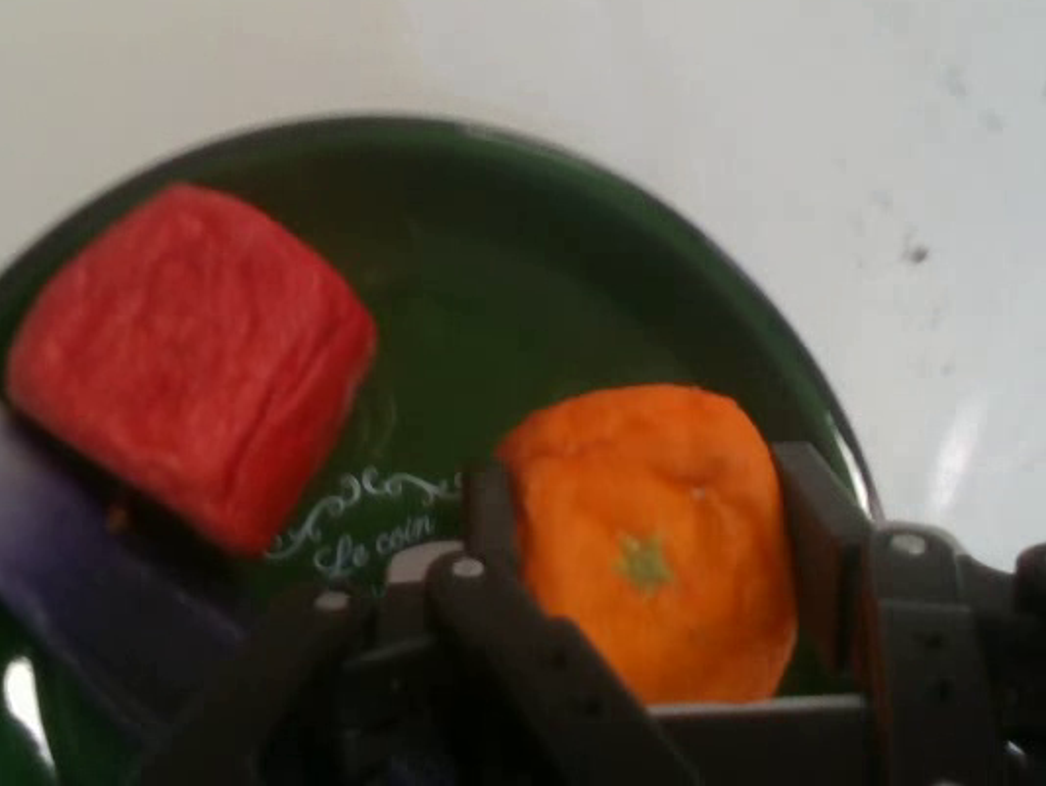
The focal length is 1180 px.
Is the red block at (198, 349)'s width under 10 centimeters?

Yes.

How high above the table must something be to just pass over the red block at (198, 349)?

Its top is 6.1 centimeters up.

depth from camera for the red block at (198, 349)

Its depth is about 23.3 centimeters.

